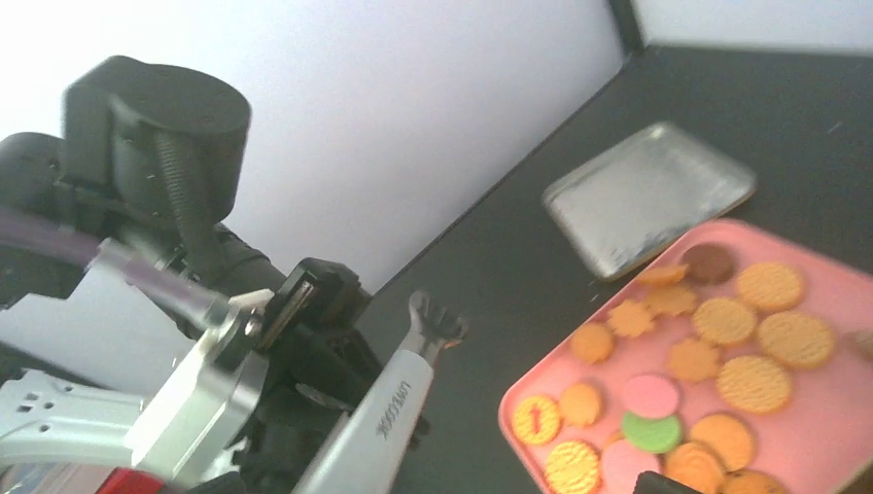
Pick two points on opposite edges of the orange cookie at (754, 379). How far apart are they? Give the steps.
Actual span ≈ 4.5 cm
Edges: (754, 355), (754, 413)
Span in the image = 413 - 355 = 58 px
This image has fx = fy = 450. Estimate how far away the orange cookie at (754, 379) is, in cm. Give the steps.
Distance = focal length * actual span / span in the image = 450 * 4.5 / 58 = 34.9 cm
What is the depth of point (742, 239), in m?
0.424
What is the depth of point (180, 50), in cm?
52.5
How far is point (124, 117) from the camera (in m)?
0.182
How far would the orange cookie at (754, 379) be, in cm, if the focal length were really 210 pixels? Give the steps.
Distance = focal length * actual span / span in the image = 210 * 4.5 / 58 = 16.3 cm
